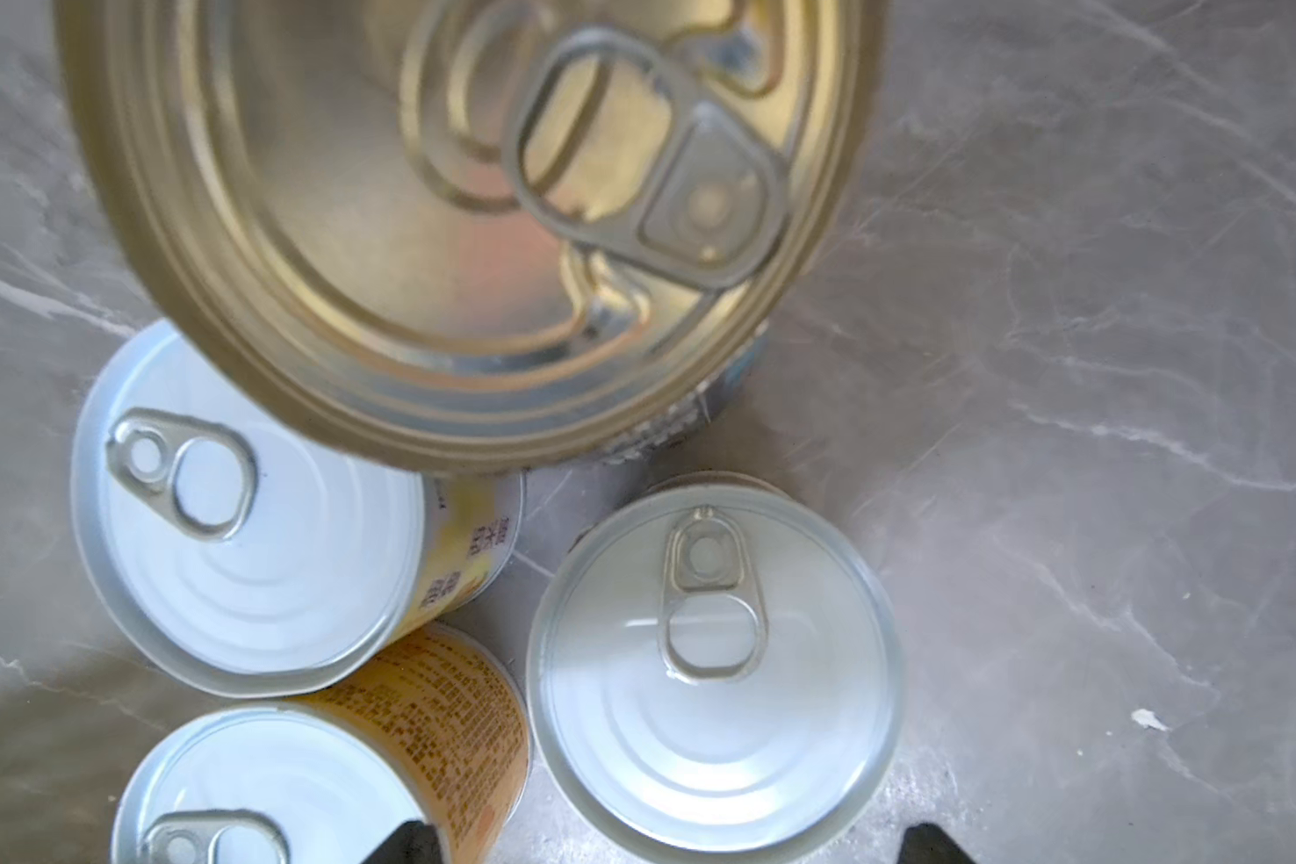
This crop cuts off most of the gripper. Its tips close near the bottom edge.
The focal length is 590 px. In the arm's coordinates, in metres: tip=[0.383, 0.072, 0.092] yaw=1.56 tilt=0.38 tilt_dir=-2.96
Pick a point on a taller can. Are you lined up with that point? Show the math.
Taller can: pixel (469, 212)
Going straight down, the gripper lands at: (670, 761)
Error right in the picture ≈ -0.021 m
Error up in the picture ≈ 0.086 m
Picture right, in the arm's axes = (cos(yaw), sin(yaw)) = (cos(1.56), sin(1.56)) = (0.011, 1.000)
Picture up, in the arm's axes = (-sin(yaw), cos(yaw)) = (-1.000, 0.011)
Move = error right × picture right + error up × picture up = -0.021 × (0.011, 1.000) + 0.086 × (-1.000, 0.011) = (-0.086, -0.020) m
New position = tip + move = (0.383, 0.072) + (-0.086, -0.020) = (0.297, 0.052) m
Length of the move = √((-0.086)² + (-0.020)²) = 0.088 m
Lined up (within 0.02 m)? 0.088 ≥ 0.02, so no
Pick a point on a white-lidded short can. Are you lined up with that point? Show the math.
White-lidded short can: pixel (715, 669)
Going straight down, the gripper lands at: (670, 761)
Error right in the picture ≈ 0.010 m
Error up in the picture ≈ 0.019 m
Picture right, in the arm's axes = (cos(yaw), sin(yaw)) = (cos(1.56), sin(1.56)) = (0.011, 1.000)
Picture up, in the arm's axes = (-sin(yaw), cos(yaw)) = (-1.000, 0.011)
Move = error right × picture right + error up × picture up = 0.010 × (0.011, 1.000) + 0.019 × (-1.000, 0.011) = (-0.019, 0.010) m
New position = tip + move = (0.383, 0.072) + (-0.019, 0.010) = (0.364, 0.082) m
Length of the move = √((-0.019)² + 0.010²) = 0.021 m
Lined up (within 0.02 m)? 0.021 ≥ 0.02, so no
